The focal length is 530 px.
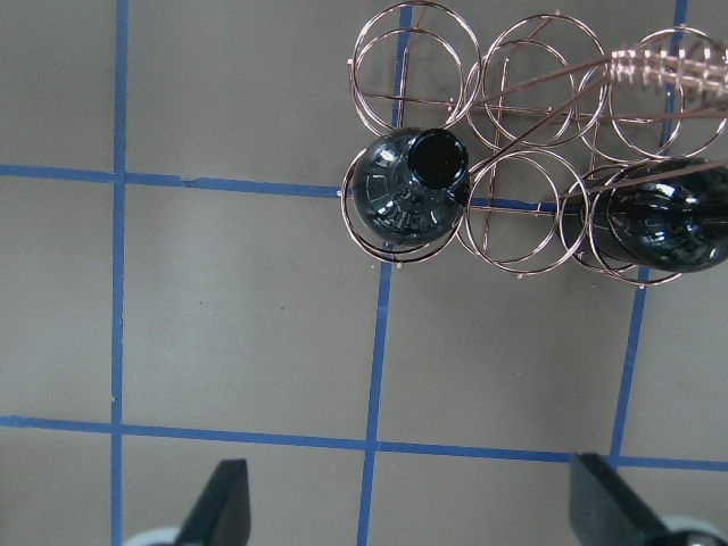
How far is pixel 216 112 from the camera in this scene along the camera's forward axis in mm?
461

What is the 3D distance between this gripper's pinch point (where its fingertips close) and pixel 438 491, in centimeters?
39.4

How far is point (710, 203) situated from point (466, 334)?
244mm

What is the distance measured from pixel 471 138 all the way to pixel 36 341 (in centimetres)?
44.3

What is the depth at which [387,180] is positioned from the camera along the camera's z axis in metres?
0.292

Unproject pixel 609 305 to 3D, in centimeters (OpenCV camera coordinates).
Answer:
(22.2, 3.3, 48.9)

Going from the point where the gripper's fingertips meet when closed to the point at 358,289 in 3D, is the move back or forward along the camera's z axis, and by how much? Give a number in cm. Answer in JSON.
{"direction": "forward", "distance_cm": 32.6}

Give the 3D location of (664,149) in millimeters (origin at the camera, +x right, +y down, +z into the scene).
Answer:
(262, -107, 466)

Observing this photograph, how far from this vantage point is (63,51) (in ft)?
1.483

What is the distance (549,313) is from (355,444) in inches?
8.78

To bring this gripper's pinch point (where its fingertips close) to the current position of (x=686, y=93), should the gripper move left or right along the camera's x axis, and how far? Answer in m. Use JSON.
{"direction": "right", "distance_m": 0.087}

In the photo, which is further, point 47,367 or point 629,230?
point 47,367

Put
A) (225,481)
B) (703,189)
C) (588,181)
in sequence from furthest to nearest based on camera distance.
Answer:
(588,181) → (703,189) → (225,481)

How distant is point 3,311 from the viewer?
48.5 centimetres

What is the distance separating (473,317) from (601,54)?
257mm

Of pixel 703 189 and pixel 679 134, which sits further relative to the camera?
pixel 679 134

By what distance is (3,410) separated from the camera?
500 mm

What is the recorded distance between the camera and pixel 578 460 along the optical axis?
14.1 cm

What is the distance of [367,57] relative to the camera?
17.95 inches

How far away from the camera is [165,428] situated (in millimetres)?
504

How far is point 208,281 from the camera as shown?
1.585 ft

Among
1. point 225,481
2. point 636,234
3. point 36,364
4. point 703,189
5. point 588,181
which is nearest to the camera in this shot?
point 225,481

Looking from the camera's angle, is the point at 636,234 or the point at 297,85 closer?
the point at 636,234

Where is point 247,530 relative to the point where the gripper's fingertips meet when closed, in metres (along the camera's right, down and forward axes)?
(-0.045, 0.012, -0.015)

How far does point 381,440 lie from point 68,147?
392mm

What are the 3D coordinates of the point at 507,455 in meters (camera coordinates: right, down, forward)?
(0.133, 0.181, 0.511)
